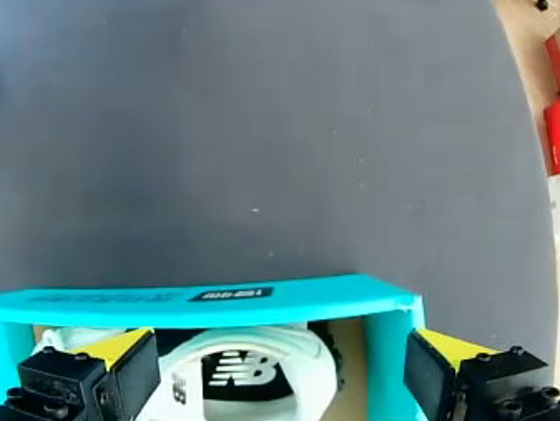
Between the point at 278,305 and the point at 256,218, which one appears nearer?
the point at 278,305

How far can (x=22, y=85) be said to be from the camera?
34.5 cm

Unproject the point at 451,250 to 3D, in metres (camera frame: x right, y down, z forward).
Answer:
(0.166, 0.040, 0.312)

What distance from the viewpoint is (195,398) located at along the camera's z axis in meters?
0.206

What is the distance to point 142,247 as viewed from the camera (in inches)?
12.61

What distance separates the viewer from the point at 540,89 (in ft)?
3.600

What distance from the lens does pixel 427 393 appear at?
3.48 inches

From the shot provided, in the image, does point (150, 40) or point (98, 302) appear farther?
point (150, 40)

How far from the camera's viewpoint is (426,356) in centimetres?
9.0

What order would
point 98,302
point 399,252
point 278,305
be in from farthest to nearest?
point 399,252 > point 98,302 > point 278,305

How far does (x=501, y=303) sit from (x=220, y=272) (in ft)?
0.941

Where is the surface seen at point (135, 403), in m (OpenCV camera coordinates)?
(-0.043, 0.058, 0.087)

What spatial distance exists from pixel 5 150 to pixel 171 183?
245 millimetres

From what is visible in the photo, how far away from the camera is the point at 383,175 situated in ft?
1.053

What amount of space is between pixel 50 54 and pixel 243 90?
0.271 meters

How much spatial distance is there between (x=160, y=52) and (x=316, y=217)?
9.57 inches

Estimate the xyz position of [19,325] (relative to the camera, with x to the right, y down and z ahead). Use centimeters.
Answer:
(-28.5, 12.7, 29.1)

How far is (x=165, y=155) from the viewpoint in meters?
0.329

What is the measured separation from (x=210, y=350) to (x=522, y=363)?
0.198 m

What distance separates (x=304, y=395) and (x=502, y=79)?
0.383 meters

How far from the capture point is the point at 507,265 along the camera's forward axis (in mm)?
308

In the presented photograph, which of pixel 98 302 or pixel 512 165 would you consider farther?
pixel 512 165

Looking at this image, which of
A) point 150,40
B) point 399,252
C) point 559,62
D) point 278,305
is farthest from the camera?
point 559,62
